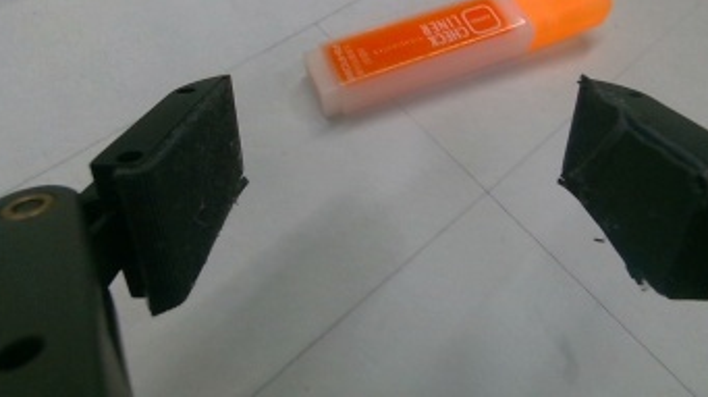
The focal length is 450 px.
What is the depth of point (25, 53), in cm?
16.2
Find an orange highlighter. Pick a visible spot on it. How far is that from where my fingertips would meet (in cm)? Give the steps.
Where the fingertips would meet: at (393, 128), depth ≈ 10.8 cm
Orange highlighter: at (378, 65), depth ≈ 14.9 cm
Forward = object depth - fingertip depth = 14.9 - 10.8 = 4.1 cm
Right of the fingertips ≈ -0.3 cm
Down from the fingertips ≈ -2.3 cm
Straight-line distance = sqrt(forward^2 + right^2 + down^2) = sqrt(4.1^2 + (-0.3)^2 + (-2.3)^2) = 4.7 cm
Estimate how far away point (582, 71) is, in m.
0.17
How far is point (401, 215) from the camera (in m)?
0.14
